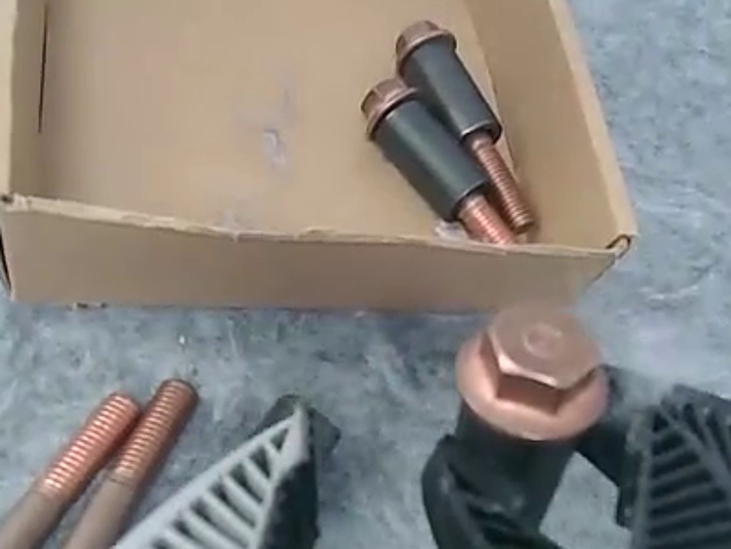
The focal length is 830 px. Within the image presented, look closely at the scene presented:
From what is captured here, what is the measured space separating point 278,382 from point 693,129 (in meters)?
0.181

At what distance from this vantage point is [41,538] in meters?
0.168

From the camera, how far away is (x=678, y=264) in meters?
0.253

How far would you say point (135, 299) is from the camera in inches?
7.98

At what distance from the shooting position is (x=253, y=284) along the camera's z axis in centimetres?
20.3

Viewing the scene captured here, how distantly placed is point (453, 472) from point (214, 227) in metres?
0.090

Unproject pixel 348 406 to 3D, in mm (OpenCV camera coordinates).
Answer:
(-4, 33, 204)

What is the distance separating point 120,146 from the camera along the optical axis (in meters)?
0.235

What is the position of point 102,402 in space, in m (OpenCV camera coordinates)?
(-0.059, 0.029, 0.188)

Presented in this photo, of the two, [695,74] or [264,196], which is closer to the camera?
[264,196]

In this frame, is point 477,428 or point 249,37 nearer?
point 477,428

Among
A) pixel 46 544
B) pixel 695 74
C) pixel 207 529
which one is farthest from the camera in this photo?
pixel 695 74

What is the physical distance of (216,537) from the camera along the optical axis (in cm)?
9.8

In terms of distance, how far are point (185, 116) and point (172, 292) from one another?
0.219ft

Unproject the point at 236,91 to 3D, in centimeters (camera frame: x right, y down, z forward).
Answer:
(-3.8, -5.4, 25.7)

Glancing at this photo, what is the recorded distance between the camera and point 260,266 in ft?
0.643

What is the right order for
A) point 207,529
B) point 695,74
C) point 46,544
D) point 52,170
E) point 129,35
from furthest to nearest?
point 695,74 → point 129,35 → point 52,170 → point 46,544 → point 207,529

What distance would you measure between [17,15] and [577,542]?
181 mm

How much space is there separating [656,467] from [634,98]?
0.712 feet

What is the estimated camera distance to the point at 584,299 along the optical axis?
239 mm

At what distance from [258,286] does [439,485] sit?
0.335 feet

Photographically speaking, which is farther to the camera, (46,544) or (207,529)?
(46,544)

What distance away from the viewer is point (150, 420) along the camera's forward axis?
0.608 feet
